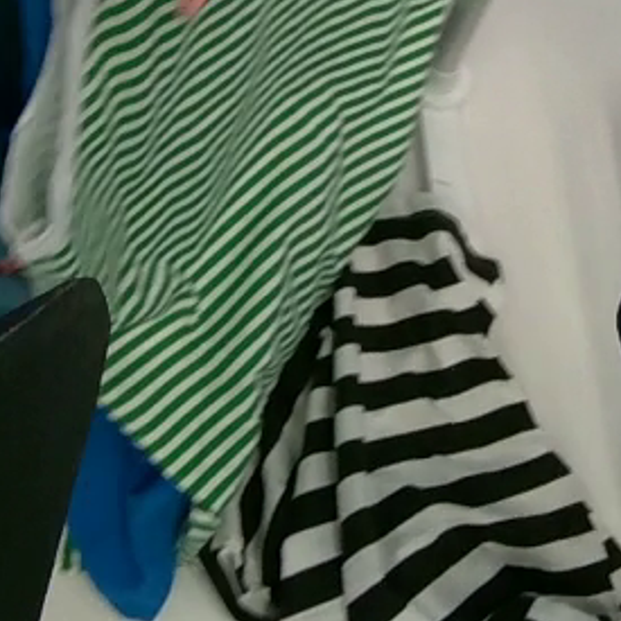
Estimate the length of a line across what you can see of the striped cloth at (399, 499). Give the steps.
Physical size ≈ 22.5 cm
Endpoints: (223, 595), (535, 426)
Size in the image = sqrt((535 - 223)^2 + (595 - 426)^2) = 355 px
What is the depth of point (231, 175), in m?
0.482
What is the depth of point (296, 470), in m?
0.509
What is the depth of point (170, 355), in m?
0.463
